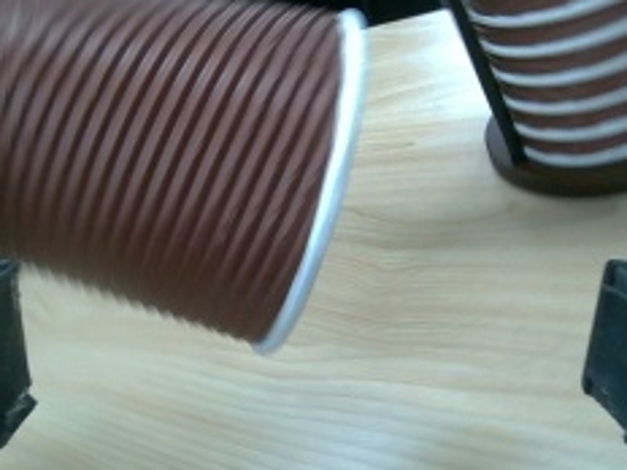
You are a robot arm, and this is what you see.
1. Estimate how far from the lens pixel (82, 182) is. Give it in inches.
4.3 in
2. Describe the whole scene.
A ridged brown cup shape with a white rim tilts in from the upper left, slightly blurred. At the upper right, brown cups with white rims are stacked in a dark holder with a round base. Both are seen over a pale wood-grain surface, with dark gripper fingers at the left and right edges.
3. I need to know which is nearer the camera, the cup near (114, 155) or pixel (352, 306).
the cup near (114, 155)
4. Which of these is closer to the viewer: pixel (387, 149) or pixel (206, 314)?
pixel (206, 314)
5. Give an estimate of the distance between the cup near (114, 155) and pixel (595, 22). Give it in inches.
7.7 in
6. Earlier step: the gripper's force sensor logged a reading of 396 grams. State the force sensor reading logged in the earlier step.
396 grams
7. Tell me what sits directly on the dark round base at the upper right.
A stack of brown, white-rimmed cups
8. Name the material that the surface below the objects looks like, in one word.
Wood
